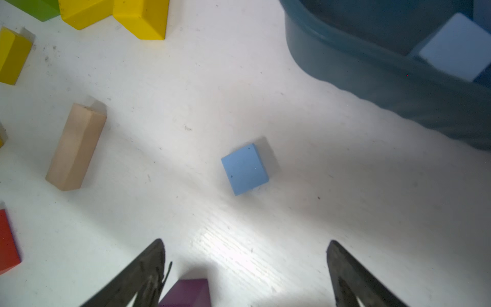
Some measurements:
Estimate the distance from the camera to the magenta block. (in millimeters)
131 millimetres

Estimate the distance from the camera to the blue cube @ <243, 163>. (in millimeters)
131 millimetres

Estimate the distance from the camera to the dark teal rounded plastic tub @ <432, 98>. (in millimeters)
91 millimetres

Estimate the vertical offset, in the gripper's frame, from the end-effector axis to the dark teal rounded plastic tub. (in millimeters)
Up by 71 millimetres

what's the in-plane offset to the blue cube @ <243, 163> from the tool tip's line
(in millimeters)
Left by 3 millimetres; up by 22 millimetres

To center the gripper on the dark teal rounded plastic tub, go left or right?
Right

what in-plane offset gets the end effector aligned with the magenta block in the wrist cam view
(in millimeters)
Left by 45 millimetres; down by 61 millimetres

